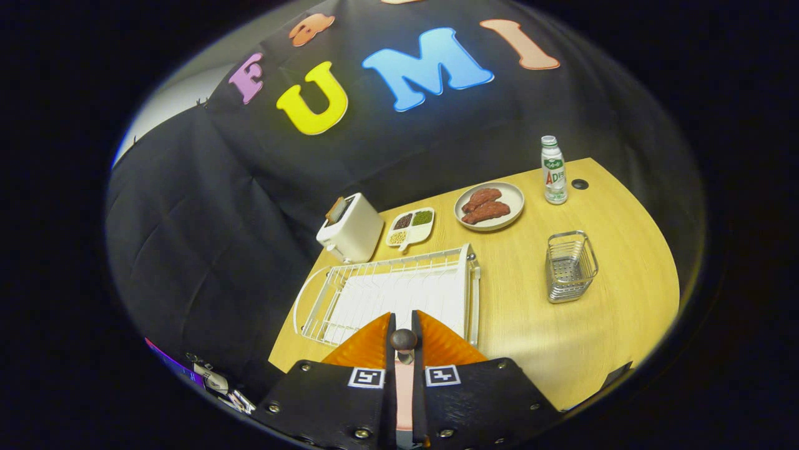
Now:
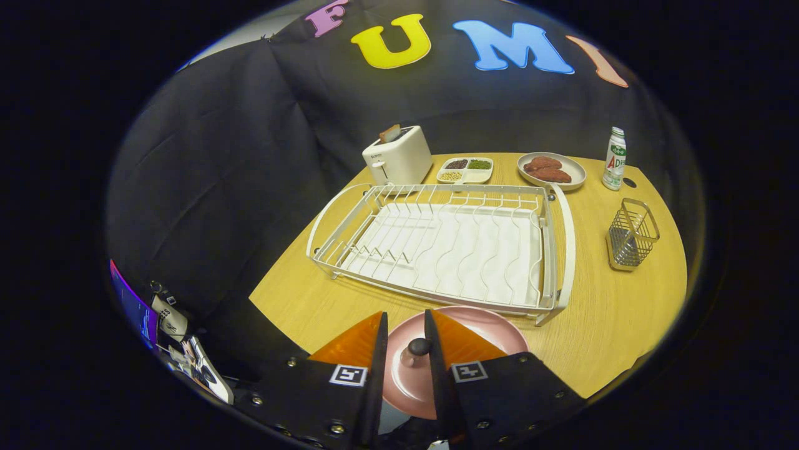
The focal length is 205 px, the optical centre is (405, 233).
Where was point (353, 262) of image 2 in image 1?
[334, 331]
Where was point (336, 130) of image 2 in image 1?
[295, 202]
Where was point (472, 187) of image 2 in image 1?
[408, 255]
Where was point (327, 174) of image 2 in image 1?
[302, 242]
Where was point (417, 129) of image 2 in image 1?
[358, 197]
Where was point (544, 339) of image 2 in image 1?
hidden
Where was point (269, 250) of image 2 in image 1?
[272, 319]
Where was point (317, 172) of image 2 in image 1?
[292, 243]
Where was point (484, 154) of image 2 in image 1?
[428, 200]
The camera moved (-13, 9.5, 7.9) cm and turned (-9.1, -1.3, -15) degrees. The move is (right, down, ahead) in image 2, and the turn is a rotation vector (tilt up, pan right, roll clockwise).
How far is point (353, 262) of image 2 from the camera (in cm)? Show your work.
In image 1: (334, 331)
Lens distortion: too large to triangulate
Estimated depth ≈ 41.3 cm
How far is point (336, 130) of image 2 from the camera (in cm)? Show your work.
In image 1: (295, 202)
Lens distortion: too large to triangulate
Estimated depth ≈ 81.5 cm
